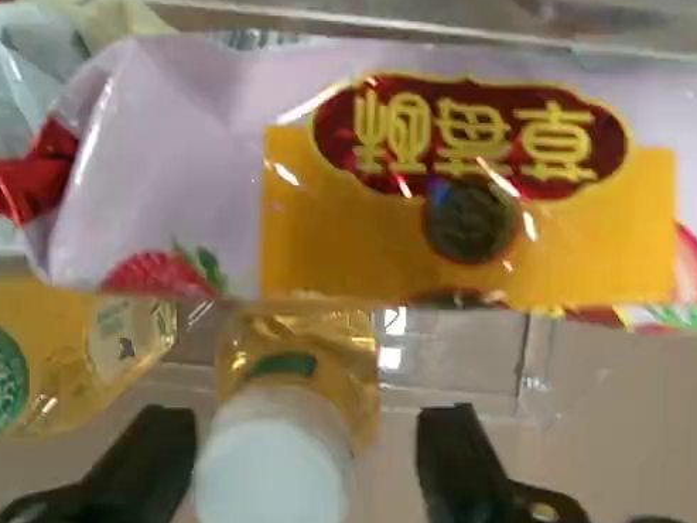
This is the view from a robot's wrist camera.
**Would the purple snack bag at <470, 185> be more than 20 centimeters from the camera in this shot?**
no

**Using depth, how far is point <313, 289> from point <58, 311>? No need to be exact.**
Looks like 13 centimeters.

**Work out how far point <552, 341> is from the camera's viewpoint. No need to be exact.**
Around 29 centimeters.

